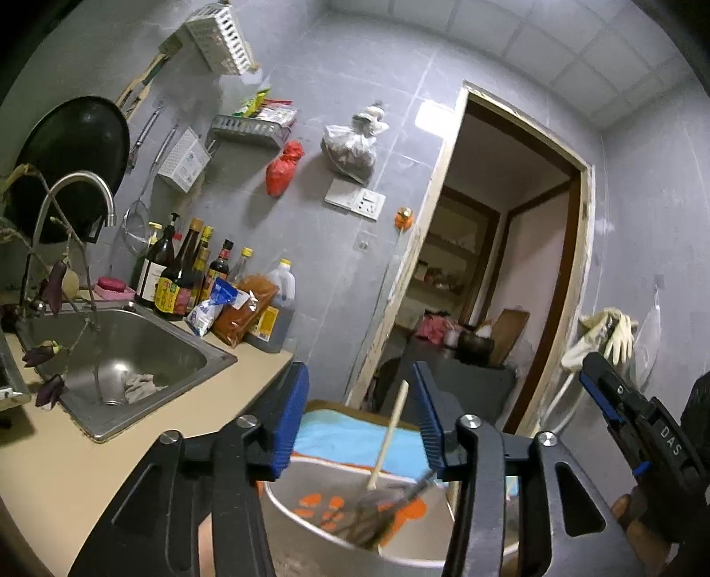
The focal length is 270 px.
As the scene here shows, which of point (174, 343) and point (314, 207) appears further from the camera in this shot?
point (314, 207)

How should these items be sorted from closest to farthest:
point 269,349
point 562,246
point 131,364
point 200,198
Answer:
point 131,364 < point 269,349 < point 200,198 < point 562,246

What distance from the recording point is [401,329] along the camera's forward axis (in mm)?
2088

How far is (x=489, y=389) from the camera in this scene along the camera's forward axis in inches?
47.59

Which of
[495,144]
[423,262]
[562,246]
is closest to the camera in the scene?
[562,246]

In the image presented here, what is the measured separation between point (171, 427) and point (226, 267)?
23.19 inches

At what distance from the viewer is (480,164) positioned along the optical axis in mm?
1810

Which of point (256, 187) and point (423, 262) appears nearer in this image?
point (256, 187)

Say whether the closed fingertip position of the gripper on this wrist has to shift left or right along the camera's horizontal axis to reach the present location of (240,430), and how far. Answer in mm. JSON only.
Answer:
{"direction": "left", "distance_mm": 35}

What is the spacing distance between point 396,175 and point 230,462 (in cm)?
88.4

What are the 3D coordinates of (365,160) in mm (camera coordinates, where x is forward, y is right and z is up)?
(725, 27, 405)

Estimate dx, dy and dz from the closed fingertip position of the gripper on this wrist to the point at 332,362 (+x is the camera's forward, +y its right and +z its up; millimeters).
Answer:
(679, -72, -155)

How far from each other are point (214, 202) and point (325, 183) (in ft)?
1.254

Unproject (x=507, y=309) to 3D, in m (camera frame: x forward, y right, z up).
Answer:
(1.571, 0.973, -0.064)

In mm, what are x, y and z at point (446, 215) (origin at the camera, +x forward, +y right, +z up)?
(2176, 772, 718)

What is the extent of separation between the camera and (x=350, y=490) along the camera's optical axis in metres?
0.150

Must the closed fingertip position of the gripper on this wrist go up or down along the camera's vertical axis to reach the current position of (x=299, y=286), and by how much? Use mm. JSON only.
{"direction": "up", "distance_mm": 74}

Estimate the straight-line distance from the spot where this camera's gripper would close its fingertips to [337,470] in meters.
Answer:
0.076

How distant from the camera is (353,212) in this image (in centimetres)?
80.1

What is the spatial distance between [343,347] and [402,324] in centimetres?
135.0

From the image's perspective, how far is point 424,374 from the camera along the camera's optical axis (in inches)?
4.13

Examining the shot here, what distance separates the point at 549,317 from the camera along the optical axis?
963 millimetres

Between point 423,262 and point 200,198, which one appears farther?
point 423,262

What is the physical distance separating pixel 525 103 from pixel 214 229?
4.594ft

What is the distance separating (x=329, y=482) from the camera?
0.482 feet

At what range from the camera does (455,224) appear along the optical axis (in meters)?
2.178

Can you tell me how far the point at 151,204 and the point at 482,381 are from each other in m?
1.518
